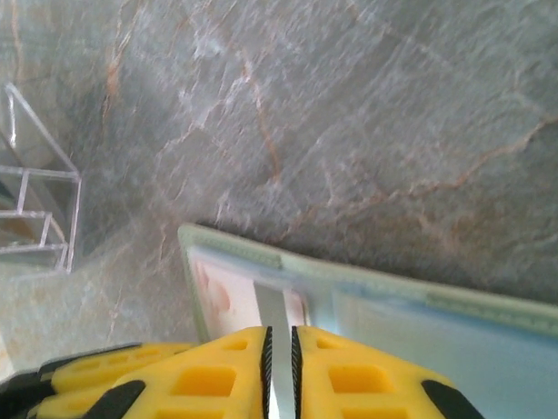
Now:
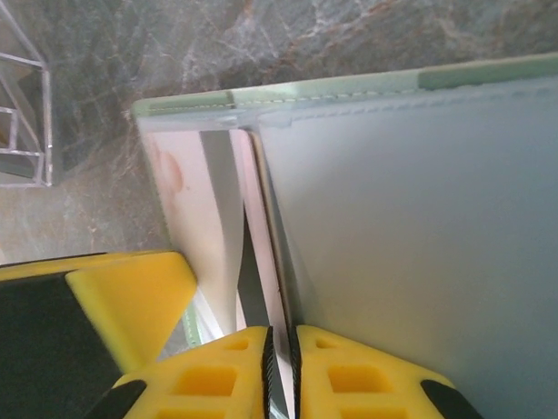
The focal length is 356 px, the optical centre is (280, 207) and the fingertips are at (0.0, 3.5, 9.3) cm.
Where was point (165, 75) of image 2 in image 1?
[201, 206]
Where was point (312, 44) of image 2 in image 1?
[327, 211]
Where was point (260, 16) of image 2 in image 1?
[286, 184]
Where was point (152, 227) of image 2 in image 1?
[180, 320]
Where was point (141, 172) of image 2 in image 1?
[172, 273]
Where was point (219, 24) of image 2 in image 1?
[251, 182]
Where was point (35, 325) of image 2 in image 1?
out of view
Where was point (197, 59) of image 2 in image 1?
[231, 201]
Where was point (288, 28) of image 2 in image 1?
[309, 196]
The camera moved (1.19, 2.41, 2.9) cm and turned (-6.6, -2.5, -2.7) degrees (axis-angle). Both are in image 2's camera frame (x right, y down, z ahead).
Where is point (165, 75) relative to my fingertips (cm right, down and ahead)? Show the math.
In image 1: (201, 206)
Lens distortion: small
Corrected for the turn = (201, 206) rotated by (6.6, 2.5, 2.7) degrees = (218, 162)
Parallax in y = 162 − 75 = 87 px
Pixels from centre = 162 − 207 = -45 px
Depth = (focal length × move down − pixels from centre × move ahead) ÷ parallax = (356 × 2.41 − (-45) × 2.9) ÷ 87 = (857.96 − (-130.5)) ÷ 87 = 988.46 ÷ 87 = 11.4 cm
Right of the camera = (x − centre x) × depth ÷ focal length = (165 − 280) × 11.4 ÷ 356 = -3.7 cm
Down from the camera = (y − centre y) × depth ÷ focal length = (75 − 207) × 11.4 ÷ 356 = -4.2 cm
Offset = (right, down, depth) − fingertips = (-3.7, -4.2, 11.4) − (0.0, 3.5, 9.3) = (-3.7, -7.7, 2.1) cm
Between the fingers? no
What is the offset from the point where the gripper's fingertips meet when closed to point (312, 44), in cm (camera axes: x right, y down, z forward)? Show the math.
In image 1: (327, 211)
Lens distortion: small
Corrected for the turn = (327, 211) rotated by (6.6, 2.5, 2.7) degrees = (344, 172)
Parallax in y = 172 − 44 = 128 px
Pixels from centre = 172 − 207 = -35 px
Depth = (focal length × move down − pixels from centre × move ahead) ÷ parallax = (356 × 2.41 − (-35) × 2.9) ÷ 128 = (857.96 − (-101.5)) ÷ 128 = 959.46 ÷ 128 = 7.5 cm
Right of the camera = (x − centre x) × depth ÷ focal length = (312 − 280) × 7.5 ÷ 356 = 0.7 cm
Down from the camera = (y − centre y) × depth ÷ focal length = (44 − 207) × 7.5 ÷ 356 = -3.4 cm
Offset = (right, down, depth) − fingertips = (0.7, -3.4, 7.5) − (0.0, 3.5, 9.3) = (0.7, -6.9, -1.8) cm
Between the fingers? no
